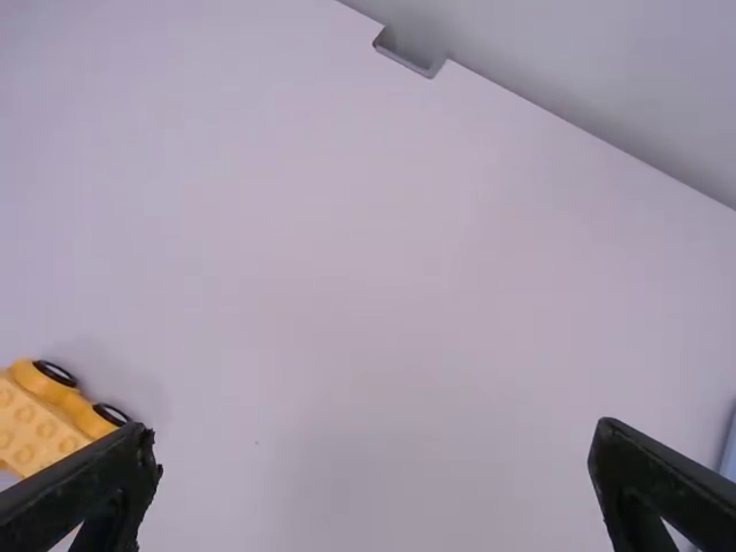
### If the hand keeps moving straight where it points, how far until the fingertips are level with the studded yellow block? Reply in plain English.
Close to 123 millimeters.

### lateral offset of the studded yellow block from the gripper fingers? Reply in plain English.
For the studded yellow block: 184 millimeters left.

